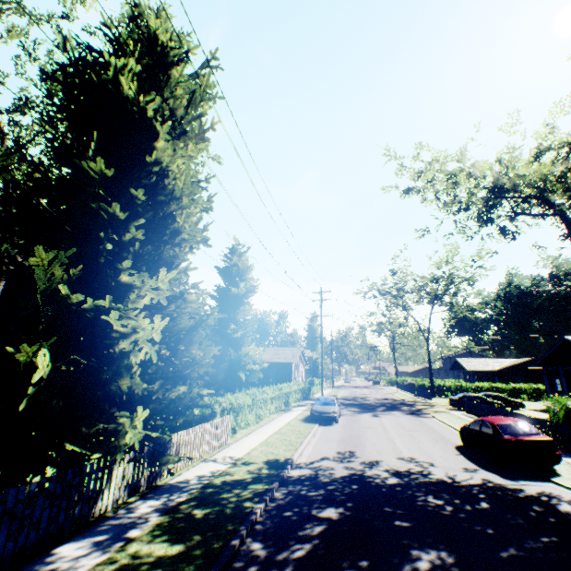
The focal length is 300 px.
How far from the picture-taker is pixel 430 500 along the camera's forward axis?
27.6ft

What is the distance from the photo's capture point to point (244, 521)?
266 inches

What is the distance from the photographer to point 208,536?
6.10 metres

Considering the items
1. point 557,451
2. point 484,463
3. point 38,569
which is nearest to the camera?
point 38,569

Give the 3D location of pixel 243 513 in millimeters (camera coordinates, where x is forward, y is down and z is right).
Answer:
(7130, 5520, -1038)

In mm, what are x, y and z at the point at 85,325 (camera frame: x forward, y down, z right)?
(6860, 938, -4702)

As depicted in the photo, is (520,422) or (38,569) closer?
(38,569)

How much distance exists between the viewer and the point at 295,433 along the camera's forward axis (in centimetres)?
1654

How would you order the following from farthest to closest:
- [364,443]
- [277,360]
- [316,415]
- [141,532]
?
[277,360]
[316,415]
[364,443]
[141,532]

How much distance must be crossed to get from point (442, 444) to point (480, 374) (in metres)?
57.7

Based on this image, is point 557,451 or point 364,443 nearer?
point 557,451

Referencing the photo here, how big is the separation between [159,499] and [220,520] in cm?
211

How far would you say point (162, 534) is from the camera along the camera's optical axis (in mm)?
6118

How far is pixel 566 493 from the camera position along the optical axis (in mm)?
9158

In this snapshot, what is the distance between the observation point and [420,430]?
19.0 meters

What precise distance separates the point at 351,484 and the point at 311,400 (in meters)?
26.7

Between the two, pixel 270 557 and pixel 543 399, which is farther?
pixel 543 399

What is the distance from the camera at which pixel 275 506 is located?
25.6ft

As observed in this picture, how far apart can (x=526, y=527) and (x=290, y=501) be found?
5683 mm

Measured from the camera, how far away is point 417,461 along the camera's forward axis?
12.1m

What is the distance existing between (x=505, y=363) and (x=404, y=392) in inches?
762

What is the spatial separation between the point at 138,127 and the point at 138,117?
0.37 metres

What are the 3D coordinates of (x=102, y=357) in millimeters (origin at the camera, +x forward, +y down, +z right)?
(6605, 1630, -4129)
